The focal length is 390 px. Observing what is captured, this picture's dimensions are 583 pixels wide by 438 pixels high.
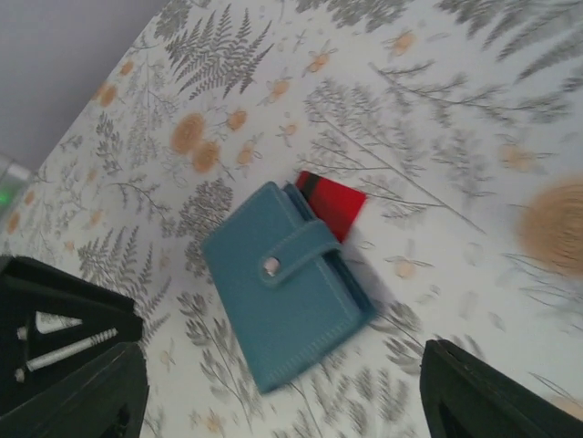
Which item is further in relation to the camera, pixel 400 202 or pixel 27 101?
pixel 27 101

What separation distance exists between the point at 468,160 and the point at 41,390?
251 mm

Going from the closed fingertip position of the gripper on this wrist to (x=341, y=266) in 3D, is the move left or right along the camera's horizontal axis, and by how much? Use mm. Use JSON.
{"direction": "right", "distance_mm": 28}

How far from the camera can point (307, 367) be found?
0.21 meters

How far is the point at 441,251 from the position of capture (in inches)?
7.86

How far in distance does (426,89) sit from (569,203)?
100 millimetres

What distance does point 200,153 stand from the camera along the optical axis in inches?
12.86

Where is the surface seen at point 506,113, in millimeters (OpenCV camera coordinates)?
(111, -55, 206)

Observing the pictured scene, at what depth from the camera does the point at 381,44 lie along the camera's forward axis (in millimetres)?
264

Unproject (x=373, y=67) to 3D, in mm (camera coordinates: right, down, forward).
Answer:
(54, -101, 261)

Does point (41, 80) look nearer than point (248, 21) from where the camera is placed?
No

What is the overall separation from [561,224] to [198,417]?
0.23 m

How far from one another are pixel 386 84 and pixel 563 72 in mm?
93

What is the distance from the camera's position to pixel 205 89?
0.35 meters

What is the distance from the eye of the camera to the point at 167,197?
33.2cm

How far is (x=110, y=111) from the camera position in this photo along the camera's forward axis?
438 millimetres

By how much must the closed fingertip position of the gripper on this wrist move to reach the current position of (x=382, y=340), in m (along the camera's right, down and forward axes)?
(0.047, 0.027, 0.106)

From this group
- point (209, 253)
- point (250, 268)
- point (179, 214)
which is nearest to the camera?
point (250, 268)

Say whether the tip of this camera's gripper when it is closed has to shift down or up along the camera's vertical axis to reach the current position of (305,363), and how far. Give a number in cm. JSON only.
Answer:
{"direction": "down", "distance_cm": 3.9}

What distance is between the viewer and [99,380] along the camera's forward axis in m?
0.07

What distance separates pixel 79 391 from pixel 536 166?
0.20 meters

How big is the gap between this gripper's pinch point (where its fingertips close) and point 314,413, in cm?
13.1

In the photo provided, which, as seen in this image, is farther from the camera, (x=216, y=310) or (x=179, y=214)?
(x=179, y=214)

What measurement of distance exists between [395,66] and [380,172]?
74 millimetres

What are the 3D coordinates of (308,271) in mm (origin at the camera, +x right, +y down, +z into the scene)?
(9, 28, 210)

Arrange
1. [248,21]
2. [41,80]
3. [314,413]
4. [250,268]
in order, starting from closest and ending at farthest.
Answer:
[314,413] < [250,268] < [248,21] < [41,80]

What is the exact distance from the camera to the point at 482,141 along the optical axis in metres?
0.21
